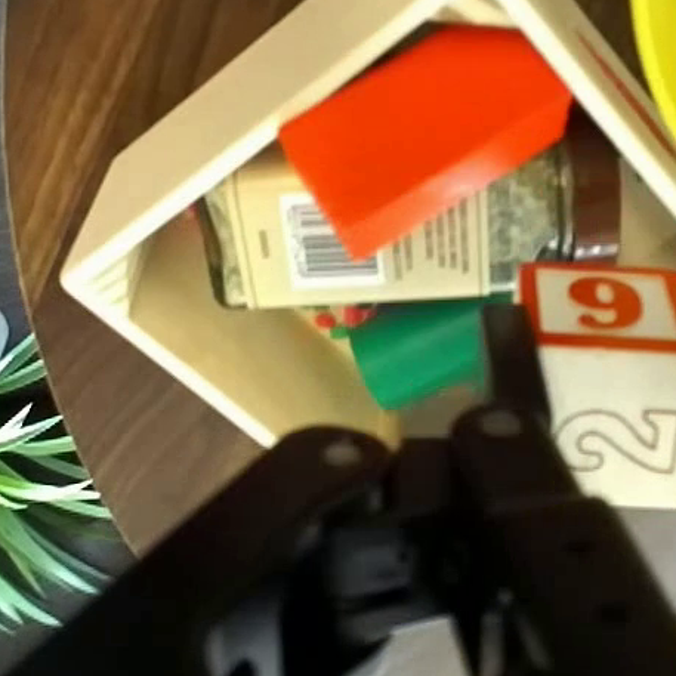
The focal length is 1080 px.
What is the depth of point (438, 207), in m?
0.252
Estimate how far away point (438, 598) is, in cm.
12.2
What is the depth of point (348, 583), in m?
0.117
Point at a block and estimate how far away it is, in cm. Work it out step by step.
Location: (429, 127)
Endpoints: (314, 197), (542, 58)
Span in the image = √((542 − 314)² + (197 − 58)²) = 267 px
Physical span ≈ 5.9 cm
Distance from the camera = focal length × physical span / span in the image = 1080 × 5.9 / 267 = 23.9 cm
